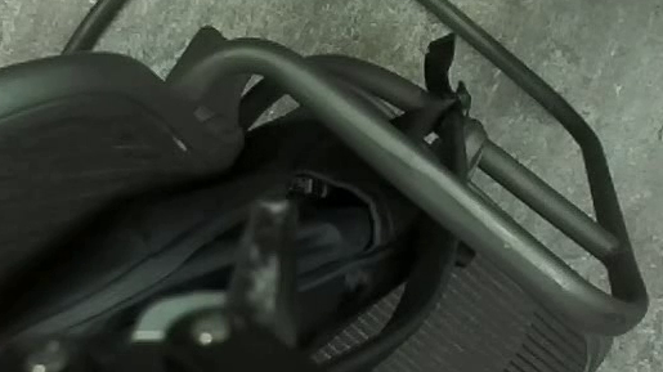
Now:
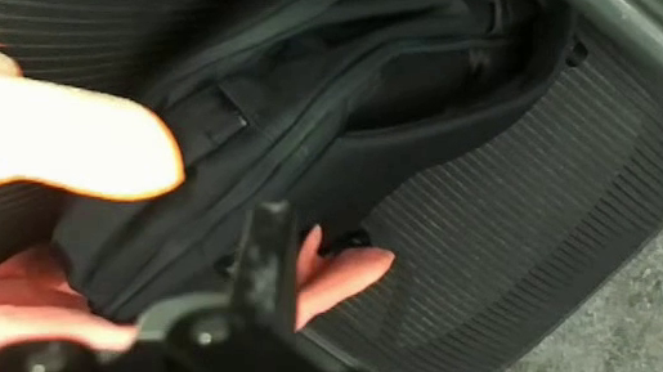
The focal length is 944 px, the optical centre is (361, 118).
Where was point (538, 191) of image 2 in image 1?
out of view
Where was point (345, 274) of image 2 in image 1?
out of view
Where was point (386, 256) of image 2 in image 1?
out of view
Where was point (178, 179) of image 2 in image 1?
out of view
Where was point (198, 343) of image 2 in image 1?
on the gripper
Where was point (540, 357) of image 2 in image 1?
out of view
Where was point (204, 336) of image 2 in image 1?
on the gripper
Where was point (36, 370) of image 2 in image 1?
on the gripper
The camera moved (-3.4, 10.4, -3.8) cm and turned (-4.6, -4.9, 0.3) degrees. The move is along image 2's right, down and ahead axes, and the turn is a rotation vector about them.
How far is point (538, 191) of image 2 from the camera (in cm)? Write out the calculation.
Same point in image 1: out of view, so can't triangulate
Estimated depth ≈ 95.6 cm
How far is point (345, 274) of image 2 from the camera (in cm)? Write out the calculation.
Same point in image 1: out of view, so can't triangulate
Estimated depth ≈ 76.6 cm
